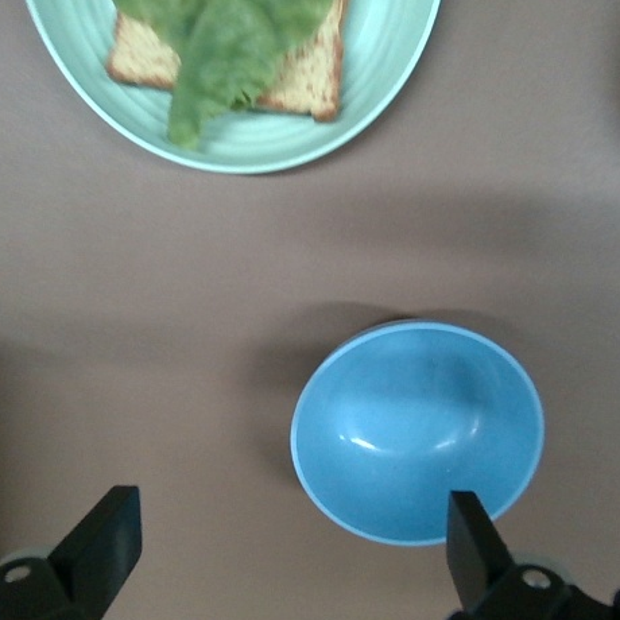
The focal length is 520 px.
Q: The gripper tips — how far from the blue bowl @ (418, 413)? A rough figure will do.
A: 18 cm
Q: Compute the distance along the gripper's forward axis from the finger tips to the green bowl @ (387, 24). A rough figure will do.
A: 12 cm
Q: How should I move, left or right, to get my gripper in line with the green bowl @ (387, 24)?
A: right
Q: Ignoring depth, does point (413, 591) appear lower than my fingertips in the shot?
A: yes
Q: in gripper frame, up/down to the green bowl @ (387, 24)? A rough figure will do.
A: 20 cm up
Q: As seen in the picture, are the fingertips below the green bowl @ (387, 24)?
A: yes
